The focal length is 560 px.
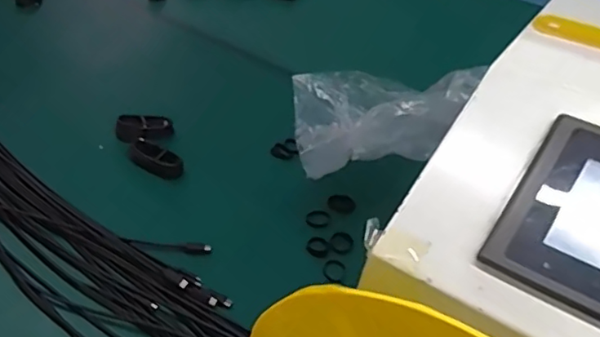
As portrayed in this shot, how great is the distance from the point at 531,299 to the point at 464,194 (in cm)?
6.2

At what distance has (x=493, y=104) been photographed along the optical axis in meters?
0.345

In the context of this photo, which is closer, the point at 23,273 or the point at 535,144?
the point at 535,144

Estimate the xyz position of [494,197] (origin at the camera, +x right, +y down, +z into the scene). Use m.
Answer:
(0.098, 0.016, 0.316)

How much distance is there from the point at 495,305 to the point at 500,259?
0.075 feet

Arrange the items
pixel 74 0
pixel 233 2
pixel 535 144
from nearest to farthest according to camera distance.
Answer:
pixel 535 144
pixel 74 0
pixel 233 2

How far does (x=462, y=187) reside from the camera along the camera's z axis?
1.053ft

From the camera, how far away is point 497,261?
0.296 metres

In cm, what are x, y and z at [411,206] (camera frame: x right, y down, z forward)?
(5.7, 2.1, 31.8)

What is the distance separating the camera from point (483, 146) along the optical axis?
33.2cm

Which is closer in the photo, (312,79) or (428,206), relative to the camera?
(428,206)

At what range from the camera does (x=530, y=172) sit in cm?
31.9

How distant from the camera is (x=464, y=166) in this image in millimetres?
327

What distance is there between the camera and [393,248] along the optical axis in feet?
0.999

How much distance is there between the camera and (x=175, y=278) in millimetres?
527

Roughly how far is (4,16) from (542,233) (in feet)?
3.003

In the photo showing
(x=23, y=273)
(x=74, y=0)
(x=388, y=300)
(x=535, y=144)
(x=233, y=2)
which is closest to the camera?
(x=388, y=300)

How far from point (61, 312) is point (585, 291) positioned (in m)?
0.410

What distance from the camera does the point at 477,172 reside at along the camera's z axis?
324 millimetres

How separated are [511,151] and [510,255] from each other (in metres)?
0.062

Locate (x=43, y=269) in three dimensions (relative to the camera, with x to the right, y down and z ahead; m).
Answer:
(-0.258, 0.102, 0.519)

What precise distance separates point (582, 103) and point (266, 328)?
0.213 metres
